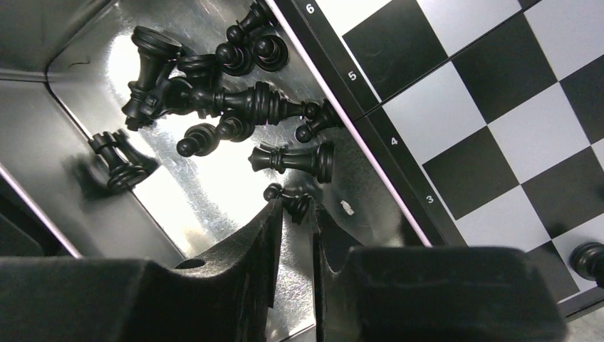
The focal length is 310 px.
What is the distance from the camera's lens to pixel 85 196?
0.450 feet

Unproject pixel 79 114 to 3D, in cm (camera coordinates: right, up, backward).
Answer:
(-11.3, 2.7, -15.2)

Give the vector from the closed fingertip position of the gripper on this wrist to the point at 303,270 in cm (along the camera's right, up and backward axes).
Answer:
(0.3, -3.6, -1.7)

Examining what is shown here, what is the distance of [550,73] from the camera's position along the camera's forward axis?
0.408 ft

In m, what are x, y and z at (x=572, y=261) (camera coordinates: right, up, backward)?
(0.122, -0.042, -0.141)

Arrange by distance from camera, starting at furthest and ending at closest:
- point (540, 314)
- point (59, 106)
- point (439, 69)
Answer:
point (59, 106) → point (439, 69) → point (540, 314)

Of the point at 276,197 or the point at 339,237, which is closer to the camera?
the point at 339,237

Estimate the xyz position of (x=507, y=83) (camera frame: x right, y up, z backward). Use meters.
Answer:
(0.082, 0.036, -0.126)

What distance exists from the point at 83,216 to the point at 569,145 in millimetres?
210

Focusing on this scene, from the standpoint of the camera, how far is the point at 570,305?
0.148 metres

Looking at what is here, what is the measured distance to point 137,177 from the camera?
0.497 ft

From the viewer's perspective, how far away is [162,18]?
13.9cm

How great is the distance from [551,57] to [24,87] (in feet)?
0.738

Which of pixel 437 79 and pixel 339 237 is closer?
pixel 339 237

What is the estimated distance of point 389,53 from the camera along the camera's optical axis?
0.414 feet

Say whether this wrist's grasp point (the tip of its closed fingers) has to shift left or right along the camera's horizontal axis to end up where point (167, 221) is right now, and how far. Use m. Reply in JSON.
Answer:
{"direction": "left", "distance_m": 0.070}

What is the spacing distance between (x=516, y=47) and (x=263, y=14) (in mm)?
104

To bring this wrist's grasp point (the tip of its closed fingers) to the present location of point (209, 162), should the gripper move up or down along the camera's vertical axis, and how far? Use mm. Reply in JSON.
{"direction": "up", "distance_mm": 22}

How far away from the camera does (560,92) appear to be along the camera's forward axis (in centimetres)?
12.6

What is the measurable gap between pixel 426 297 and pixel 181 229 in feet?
0.518

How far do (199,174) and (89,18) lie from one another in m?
0.084

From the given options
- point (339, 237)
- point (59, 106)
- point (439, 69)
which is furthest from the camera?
point (59, 106)

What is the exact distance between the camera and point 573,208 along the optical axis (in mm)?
136

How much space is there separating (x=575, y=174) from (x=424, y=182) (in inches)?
2.55

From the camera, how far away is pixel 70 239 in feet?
0.390

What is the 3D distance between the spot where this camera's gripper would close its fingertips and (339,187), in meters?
0.024
